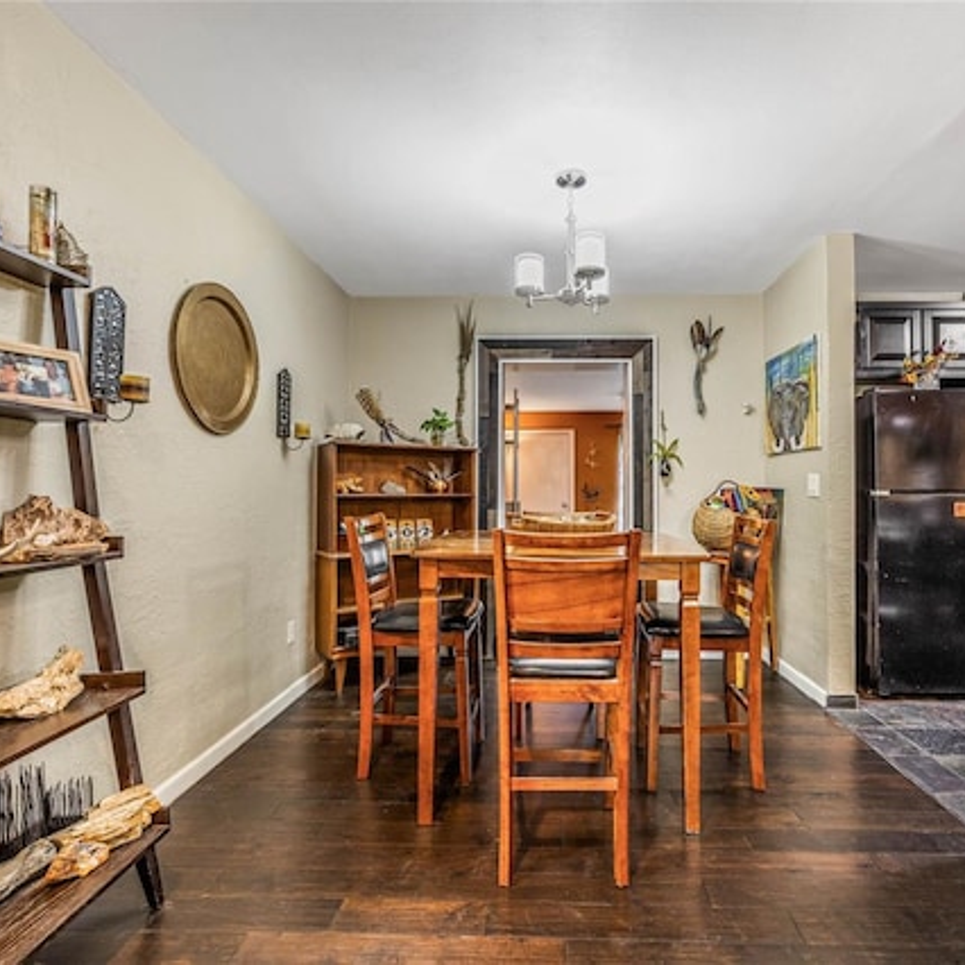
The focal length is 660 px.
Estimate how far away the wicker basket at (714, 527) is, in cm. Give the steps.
Endpoints: (713, 503), (713, 551)
Real size ≈ 30.5 cm
Size in the image = 551 - 503 = 48 px
Depth = focal length * real size / size in the image = 660 * 30.5 / 48 = 419.4 cm
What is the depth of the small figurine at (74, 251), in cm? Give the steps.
Endpoints: (56, 227), (90, 276)
Real size ≈ 15.6 cm
Size in the image = sqrt((90 - 56)^2 + (276 - 227)^2) = 60 px
Depth = focal length * real size / size in the image = 660 * 15.6 / 60 = 171.6 cm
